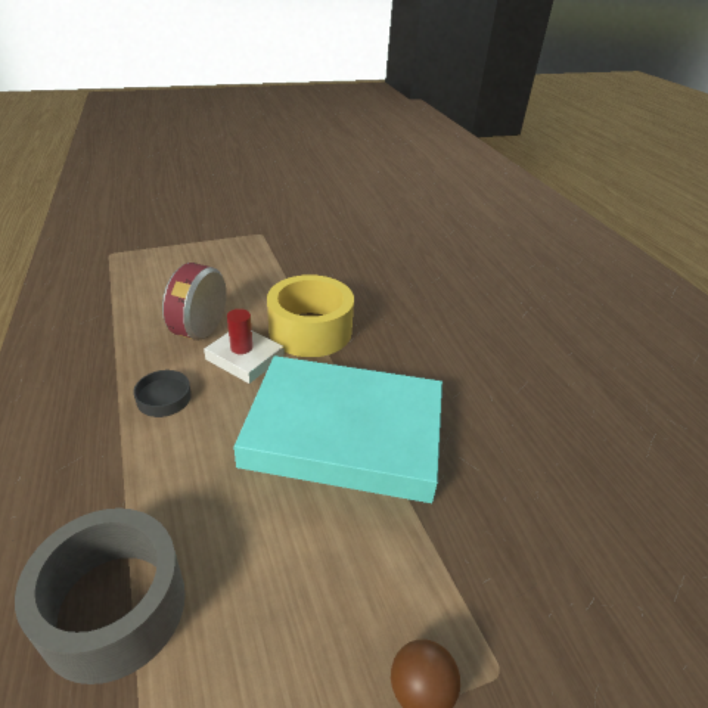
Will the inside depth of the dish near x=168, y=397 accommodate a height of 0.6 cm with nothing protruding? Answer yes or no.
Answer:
yes
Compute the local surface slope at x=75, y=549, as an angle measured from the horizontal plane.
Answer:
90 deg
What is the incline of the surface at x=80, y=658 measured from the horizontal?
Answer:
88 deg
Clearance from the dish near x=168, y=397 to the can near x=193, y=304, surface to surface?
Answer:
4.9 cm
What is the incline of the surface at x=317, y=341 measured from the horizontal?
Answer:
90 deg
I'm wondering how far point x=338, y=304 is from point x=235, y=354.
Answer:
14.2 cm
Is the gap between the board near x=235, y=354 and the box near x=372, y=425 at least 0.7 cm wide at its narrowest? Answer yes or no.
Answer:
yes
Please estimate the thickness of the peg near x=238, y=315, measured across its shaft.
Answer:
2.5 cm
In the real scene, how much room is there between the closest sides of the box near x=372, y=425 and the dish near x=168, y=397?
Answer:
7.4 cm
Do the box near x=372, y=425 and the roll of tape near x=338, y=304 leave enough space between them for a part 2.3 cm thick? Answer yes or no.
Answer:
yes
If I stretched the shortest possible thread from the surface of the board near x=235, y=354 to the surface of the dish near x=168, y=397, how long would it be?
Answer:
4.2 cm
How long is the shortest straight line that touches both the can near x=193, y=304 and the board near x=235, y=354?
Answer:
1.9 cm
